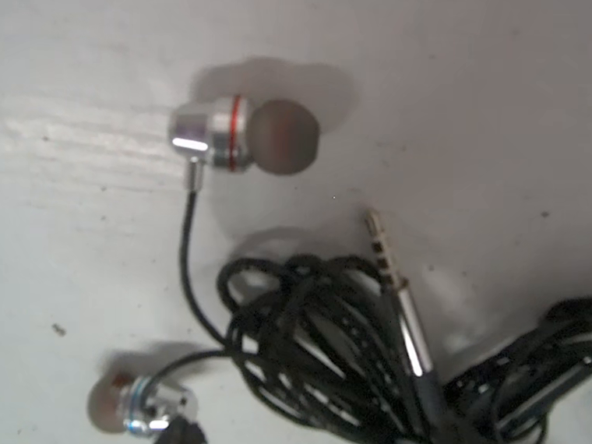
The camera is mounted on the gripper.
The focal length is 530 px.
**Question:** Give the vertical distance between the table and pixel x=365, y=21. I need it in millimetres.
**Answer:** 0 millimetres

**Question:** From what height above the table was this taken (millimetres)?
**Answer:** 81 millimetres

